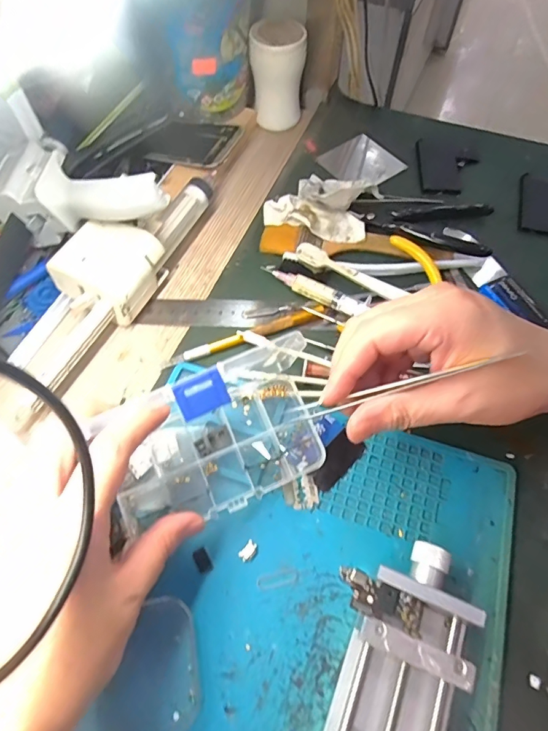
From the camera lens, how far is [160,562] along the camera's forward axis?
224 millimetres

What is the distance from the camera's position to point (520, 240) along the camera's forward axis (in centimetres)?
38.4

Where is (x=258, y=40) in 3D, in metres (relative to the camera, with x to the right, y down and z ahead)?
(-0.014, -0.298, 0.399)

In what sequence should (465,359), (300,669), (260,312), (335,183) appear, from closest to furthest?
(465,359)
(300,669)
(260,312)
(335,183)

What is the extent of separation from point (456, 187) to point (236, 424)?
310mm

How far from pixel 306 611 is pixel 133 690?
10.1cm

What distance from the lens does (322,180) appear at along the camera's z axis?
42.2 cm

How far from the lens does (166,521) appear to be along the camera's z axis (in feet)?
0.78

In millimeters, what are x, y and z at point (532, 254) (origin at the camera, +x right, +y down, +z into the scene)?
(224, -97, 378)

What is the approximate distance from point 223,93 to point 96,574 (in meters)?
0.42

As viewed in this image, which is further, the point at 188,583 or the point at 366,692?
the point at 188,583

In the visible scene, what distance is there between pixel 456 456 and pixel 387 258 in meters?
0.17

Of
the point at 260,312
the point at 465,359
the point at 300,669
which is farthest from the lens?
the point at 260,312

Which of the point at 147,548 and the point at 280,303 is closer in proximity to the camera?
the point at 147,548

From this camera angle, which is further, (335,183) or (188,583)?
(335,183)

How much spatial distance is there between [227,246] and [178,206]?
0.05 meters

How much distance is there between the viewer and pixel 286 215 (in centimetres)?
38.4

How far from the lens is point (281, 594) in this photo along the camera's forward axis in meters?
0.26

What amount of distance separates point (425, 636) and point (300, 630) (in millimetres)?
69

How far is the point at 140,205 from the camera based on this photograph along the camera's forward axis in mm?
308

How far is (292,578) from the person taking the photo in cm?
26.1

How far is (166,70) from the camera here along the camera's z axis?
39.2cm

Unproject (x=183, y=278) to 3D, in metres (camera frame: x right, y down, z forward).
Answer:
(-0.079, -0.076, 0.378)
